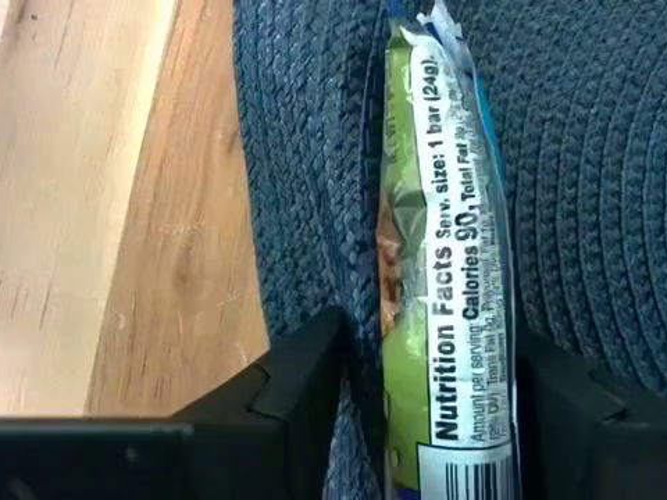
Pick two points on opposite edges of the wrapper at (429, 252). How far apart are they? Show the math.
Actual span ≈ 2.2 cm
Opposite edges: (380, 254), (509, 249)
Span in the image = √((509 - 380)² + (254 - 249)²) = 129 px
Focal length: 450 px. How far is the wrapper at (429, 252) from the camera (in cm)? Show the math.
Distance = focal length × actual span / span in the image = 450 × 2.2 / 129 = 7.7 cm
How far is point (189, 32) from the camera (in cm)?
11.2
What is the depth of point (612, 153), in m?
0.102
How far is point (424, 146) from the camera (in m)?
0.077
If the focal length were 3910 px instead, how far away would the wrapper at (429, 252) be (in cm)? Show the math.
Distance = focal length × actual span / span in the image = 3910 × 2.2 / 129 = 66.7 cm
